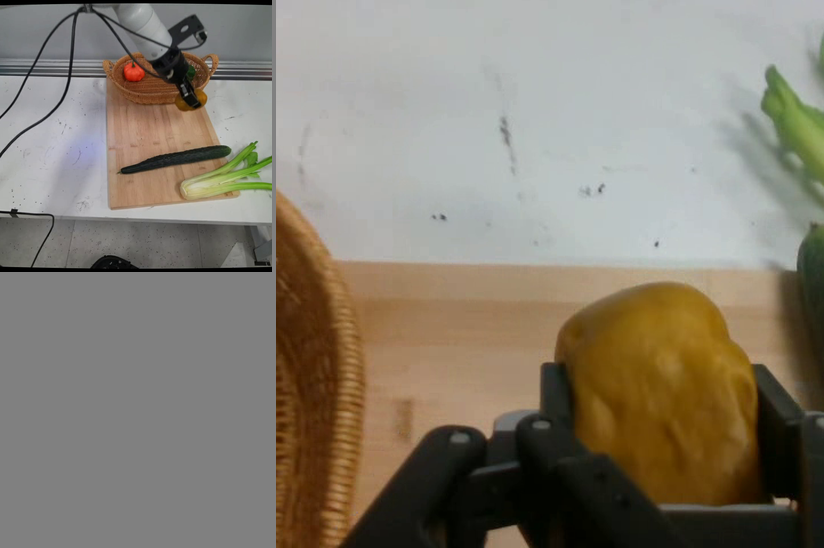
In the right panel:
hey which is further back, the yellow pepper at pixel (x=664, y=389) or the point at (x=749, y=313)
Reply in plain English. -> My answer is the point at (x=749, y=313).
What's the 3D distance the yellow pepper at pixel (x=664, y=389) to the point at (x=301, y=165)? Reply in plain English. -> Around 29.9 centimetres, point to point.
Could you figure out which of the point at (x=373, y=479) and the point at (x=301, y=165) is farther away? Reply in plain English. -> The point at (x=301, y=165) lies farther out.
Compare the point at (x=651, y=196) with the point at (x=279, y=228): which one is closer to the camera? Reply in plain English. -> The point at (x=279, y=228).
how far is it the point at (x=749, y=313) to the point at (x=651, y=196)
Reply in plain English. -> Just about 8.5 centimetres.
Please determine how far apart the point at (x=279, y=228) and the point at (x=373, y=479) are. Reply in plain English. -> Roughly 11.9 centimetres in a straight line.
